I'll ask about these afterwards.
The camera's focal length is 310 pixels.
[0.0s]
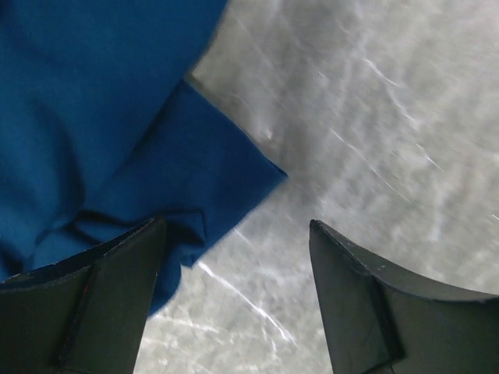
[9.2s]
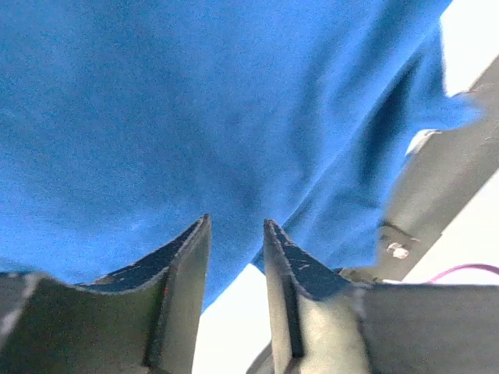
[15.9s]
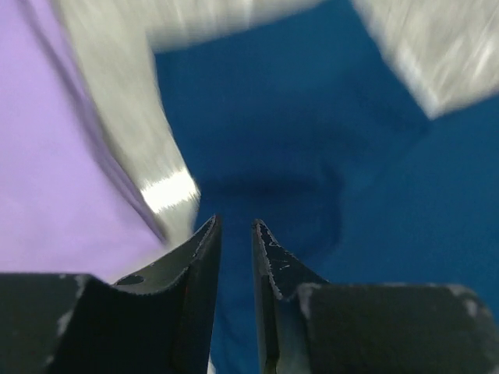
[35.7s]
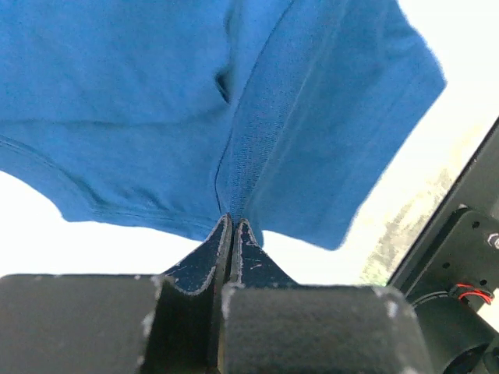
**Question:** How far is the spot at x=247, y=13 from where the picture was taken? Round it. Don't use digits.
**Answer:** Eighteen centimetres

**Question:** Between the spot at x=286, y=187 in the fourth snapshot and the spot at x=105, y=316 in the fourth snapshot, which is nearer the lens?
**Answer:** The spot at x=105, y=316 in the fourth snapshot

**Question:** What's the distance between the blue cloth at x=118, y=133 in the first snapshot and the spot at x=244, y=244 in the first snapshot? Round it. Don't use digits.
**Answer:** Nine centimetres

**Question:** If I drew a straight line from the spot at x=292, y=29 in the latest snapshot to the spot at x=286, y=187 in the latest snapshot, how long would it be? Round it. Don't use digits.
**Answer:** Ten centimetres

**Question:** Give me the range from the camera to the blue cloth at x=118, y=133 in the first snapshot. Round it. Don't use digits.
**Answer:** Thirteen centimetres

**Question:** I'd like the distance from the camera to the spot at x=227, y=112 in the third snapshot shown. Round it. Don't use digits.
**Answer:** Twenty-three centimetres

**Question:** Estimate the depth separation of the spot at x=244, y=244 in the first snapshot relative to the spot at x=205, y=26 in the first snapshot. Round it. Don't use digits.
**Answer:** Five centimetres

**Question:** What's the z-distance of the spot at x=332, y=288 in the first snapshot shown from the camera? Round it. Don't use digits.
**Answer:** Eleven centimetres

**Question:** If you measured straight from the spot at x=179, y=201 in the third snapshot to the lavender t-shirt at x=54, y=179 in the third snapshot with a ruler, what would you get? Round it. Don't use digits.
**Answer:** Eight centimetres

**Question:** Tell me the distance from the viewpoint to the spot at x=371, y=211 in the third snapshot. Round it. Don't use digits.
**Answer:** Twenty-four centimetres

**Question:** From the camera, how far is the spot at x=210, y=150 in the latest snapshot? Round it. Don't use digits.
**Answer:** Twenty-two centimetres

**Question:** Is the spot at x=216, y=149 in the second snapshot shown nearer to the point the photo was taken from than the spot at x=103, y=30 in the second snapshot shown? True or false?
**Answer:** False

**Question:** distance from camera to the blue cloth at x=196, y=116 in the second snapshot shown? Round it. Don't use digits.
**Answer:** Fourteen centimetres

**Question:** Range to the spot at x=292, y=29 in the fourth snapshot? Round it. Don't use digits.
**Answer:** Sixteen centimetres

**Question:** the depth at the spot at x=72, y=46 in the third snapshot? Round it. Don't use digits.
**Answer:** Twenty-two centimetres

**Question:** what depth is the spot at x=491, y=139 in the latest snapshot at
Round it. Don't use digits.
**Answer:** Twenty-three centimetres

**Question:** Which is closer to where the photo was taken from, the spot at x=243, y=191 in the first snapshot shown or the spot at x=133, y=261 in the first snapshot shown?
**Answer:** The spot at x=133, y=261 in the first snapshot shown

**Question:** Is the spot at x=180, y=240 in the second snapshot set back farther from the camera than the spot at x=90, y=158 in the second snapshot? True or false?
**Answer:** False

